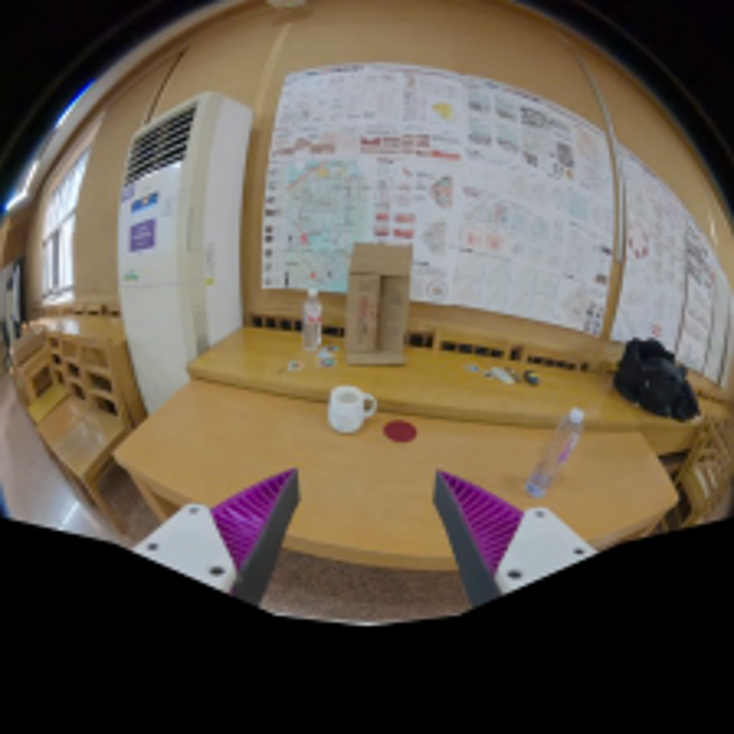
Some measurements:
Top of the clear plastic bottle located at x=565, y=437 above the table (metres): 0.224
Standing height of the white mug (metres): 0.100
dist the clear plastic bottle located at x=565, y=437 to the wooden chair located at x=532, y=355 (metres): 0.818
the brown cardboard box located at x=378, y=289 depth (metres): 0.964
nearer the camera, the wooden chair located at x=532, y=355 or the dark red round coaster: dark red round coaster
